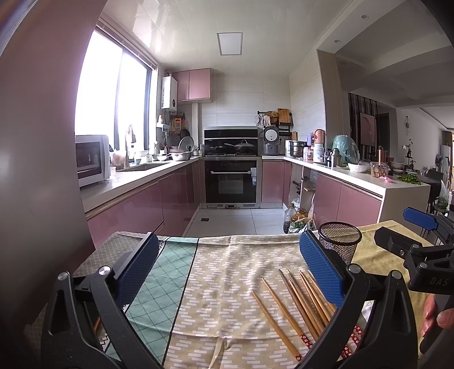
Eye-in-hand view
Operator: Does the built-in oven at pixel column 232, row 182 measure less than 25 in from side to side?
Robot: No.
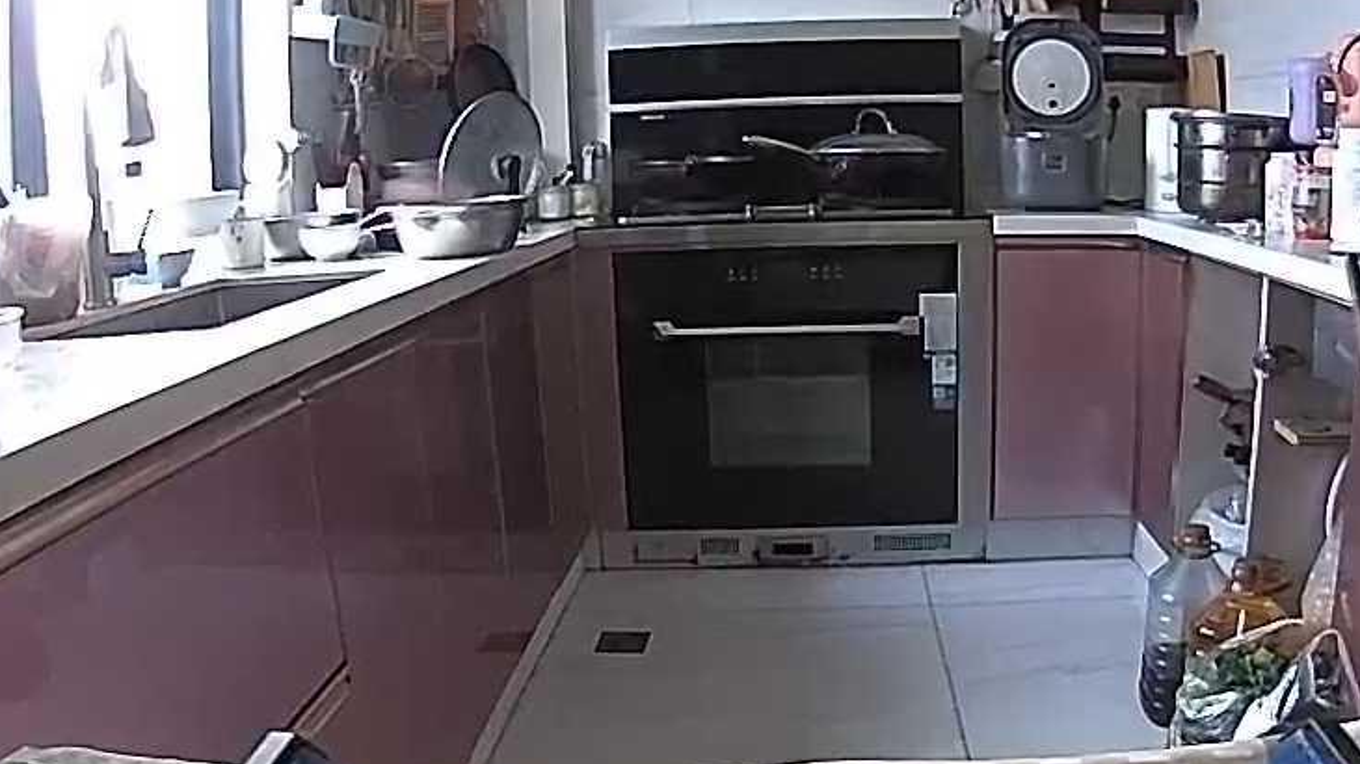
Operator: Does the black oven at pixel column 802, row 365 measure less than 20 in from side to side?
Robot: No.
